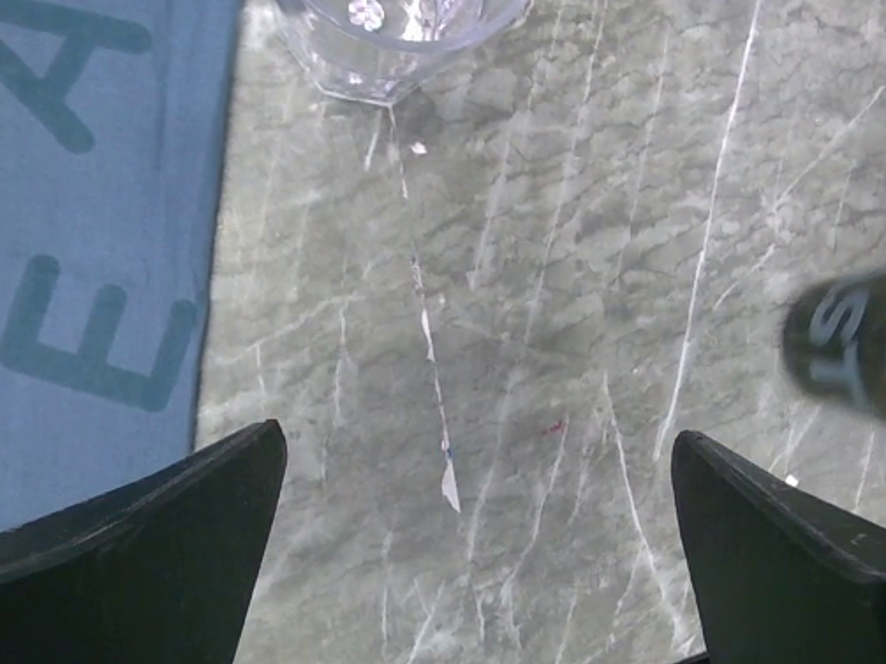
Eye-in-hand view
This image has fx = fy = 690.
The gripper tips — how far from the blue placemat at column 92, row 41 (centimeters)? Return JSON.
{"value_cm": 20.6}

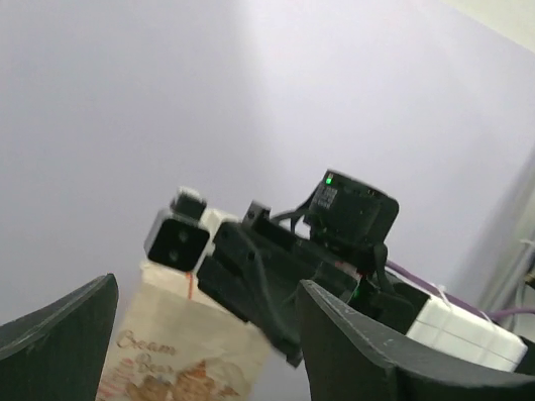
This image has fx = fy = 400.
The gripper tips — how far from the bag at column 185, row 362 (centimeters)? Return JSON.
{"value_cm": 43.6}

